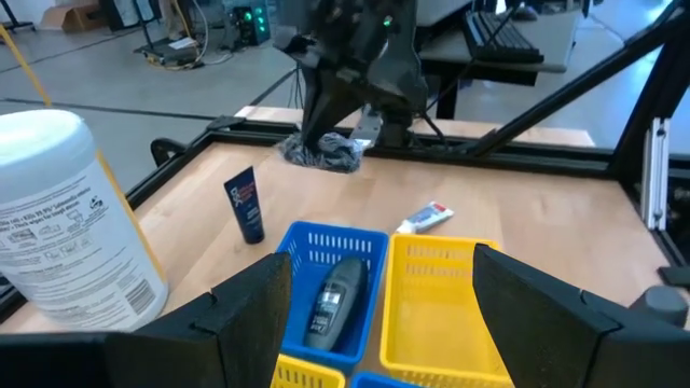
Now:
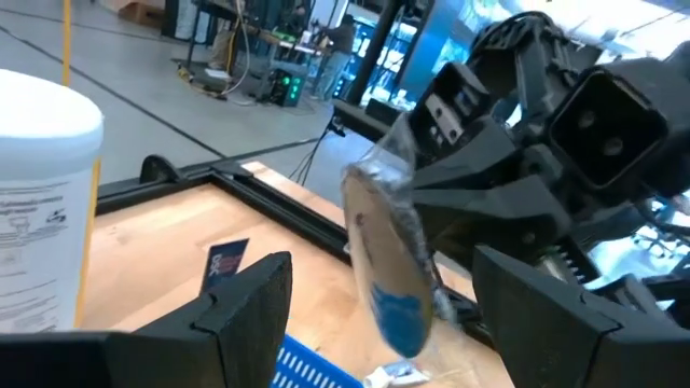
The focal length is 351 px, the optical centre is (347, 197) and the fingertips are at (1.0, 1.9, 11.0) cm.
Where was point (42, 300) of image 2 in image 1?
[125, 263]
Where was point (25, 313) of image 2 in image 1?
[119, 275]
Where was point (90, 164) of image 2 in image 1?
[92, 157]
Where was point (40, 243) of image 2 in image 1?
[97, 224]
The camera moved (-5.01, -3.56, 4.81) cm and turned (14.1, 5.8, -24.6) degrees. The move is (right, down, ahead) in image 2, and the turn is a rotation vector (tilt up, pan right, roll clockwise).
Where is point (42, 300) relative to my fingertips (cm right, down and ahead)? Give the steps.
Match in image 1: (125, 263)
Lens distortion: small
Without the rotation = (125, 263) rotated by (-14.1, -5.8, 24.6) degrees = (33, 241)
Parallax in y = 241 − 300 = -59 px
Pixels from centre = 241 − 197 = 44 px
Depth = (focal length × move down − pixels from centre × move ahead) ÷ parallax = (351 × (-3.56) − 44 × 4.81) ÷ (-59) = (-1249.56 − 211.64) ÷ (-59) = -1461.2 ÷ (-59) = 24.8 cm
Right of the camera ≈ -21.9 cm
Down from the camera ≈ 7.3 cm
From the fingertips = (right, down, depth) − fingertips = (-21.9, 7.3, 24.8) − (1.0, 1.9, 11.0) = (-22.9, 5.4, 13.8) cm
Between the fingers? no
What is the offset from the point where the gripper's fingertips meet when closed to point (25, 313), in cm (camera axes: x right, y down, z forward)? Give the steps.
Match in image 1: (119, 275)
Lens distortion: small
Without the rotation = (119, 275) rotated by (-14.1, -5.8, 24.6) degrees = (17, 251)
Parallax in y = 251 − 313 = -62 px
Pixels from centre = 251 − 197 = 54 px
Depth = (focal length × move down − pixels from centre × move ahead) ÷ parallax = (351 × (-3.56) − 54 × 4.81) ÷ (-62) = (-1249.56 − 259.74) ÷ (-62) = -1509.3 ÷ (-62) = 24.3 cm
Right of the camera ≈ -22.6 cm
Down from the camera ≈ 8.1 cm
From the fingertips = (right, down, depth) − fingertips = (-22.6, 8.1, 24.3) − (1.0, 1.9, 11.0) = (-23.6, 6.2, 13.3) cm
Between the fingers? no
